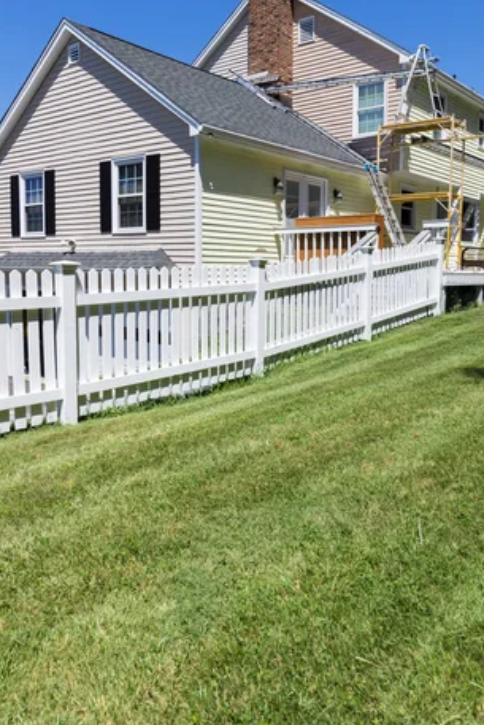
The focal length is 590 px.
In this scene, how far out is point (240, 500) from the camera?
139 inches

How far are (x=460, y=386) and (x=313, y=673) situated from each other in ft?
13.7

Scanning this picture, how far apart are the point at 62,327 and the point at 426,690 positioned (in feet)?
15.4

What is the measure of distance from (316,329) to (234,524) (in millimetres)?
5982

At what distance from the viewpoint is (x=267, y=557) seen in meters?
2.88

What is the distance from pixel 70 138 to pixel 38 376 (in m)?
11.0

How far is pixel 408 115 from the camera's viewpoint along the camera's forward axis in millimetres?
16555

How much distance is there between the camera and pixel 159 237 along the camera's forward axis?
1305 centimetres

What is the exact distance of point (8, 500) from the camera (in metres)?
3.78

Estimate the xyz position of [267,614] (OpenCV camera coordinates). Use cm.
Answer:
(10, 101, 246)

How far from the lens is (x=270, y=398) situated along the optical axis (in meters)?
6.14

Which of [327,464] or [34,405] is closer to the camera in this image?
[327,464]

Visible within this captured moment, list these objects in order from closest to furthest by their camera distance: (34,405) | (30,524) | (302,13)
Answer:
(30,524) < (34,405) < (302,13)

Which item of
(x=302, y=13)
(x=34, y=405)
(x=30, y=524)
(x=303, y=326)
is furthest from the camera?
(x=302, y=13)

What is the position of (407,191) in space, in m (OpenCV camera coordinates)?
(5.66, -5.88, 19.66)

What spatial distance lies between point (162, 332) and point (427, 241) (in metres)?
7.68

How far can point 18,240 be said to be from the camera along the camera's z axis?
16415 mm

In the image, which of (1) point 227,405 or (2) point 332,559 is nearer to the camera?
(2) point 332,559

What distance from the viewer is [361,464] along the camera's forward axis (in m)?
3.94

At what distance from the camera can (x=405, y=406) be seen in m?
5.18

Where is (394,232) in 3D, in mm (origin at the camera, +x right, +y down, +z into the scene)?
(4052, -3467, 15322)

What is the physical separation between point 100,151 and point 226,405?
10197 millimetres

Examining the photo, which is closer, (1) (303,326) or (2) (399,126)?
(1) (303,326)
